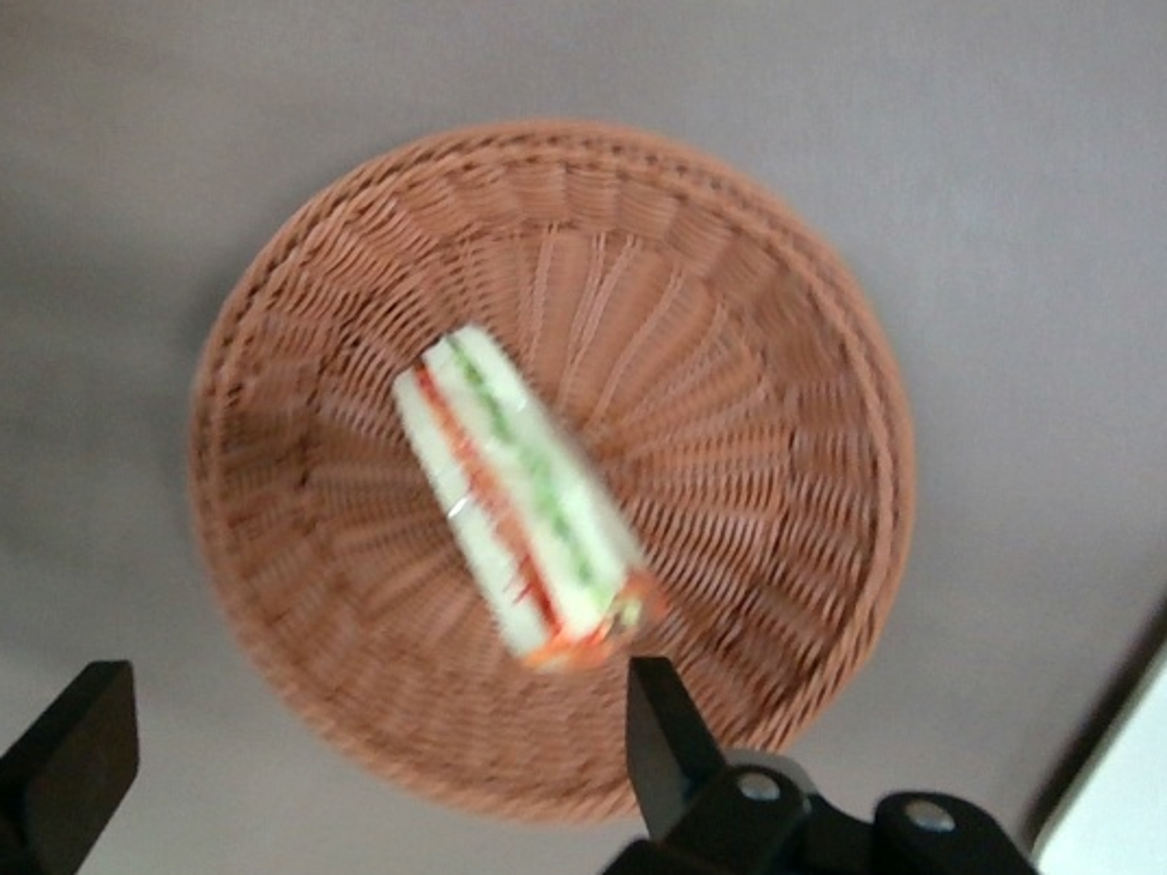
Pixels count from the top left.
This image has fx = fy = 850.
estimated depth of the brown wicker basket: 14.2 inches
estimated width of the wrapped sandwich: 2.2 inches
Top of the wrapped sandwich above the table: 5.2 inches
